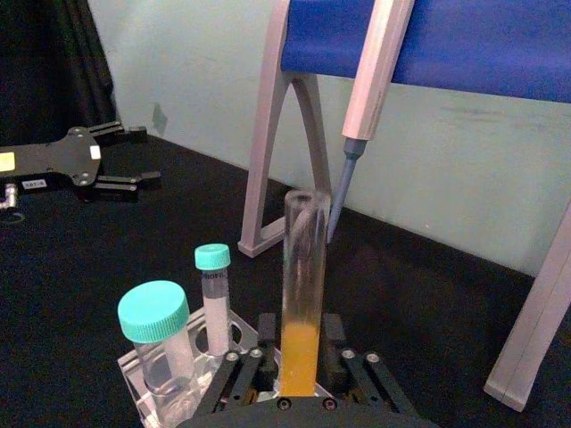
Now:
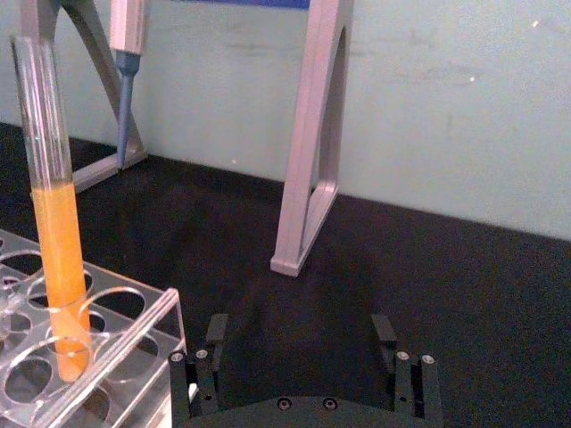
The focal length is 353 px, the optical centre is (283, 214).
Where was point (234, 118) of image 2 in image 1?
[436, 182]
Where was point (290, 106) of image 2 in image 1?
[513, 179]
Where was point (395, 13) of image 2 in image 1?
out of view
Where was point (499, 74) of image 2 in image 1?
out of view
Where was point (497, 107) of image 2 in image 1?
out of view
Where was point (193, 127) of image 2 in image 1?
[387, 184]
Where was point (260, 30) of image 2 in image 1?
[489, 95]
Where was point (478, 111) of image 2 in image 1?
out of view
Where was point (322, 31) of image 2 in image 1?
out of view
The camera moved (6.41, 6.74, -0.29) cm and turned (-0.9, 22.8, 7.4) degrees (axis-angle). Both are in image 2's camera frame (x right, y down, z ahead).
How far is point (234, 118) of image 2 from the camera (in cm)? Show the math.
Match in image 1: (436, 182)
Lens distortion: small
Without the rotation = (436, 182) rotated by (0.9, -22.8, -7.4) degrees = (282, 170)
Shift in y = 170 − 118 = 52 px
Pixels from centre = 170 − 214 = -44 px
Depth = (focal length × move down − pixels from centre × move ahead) ÷ shift = (353 × 6.74 − (-44) × (-0.29)) ÷ 52 = (2379.22 − 12.76) ÷ 52 = 2366.46 ÷ 52 = 45.5 cm
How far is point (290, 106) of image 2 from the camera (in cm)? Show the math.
Match in image 1: (513, 179)
Lens distortion: small
Without the rotation = (513, 179) rotated by (0.9, -22.8, -7.4) degrees = (342, 162)
Shift in y = 162 − 106 = 56 px
Pixels from centre = 162 − 214 = -52 px
Depth = (focal length × move down − pixels from centre × move ahead) ÷ shift = (353 × 6.74 − (-52) × (-0.29)) ÷ 56 = (2379.22 − 15.08) ÷ 56 = 2364.14 ÷ 56 = 42.2 cm
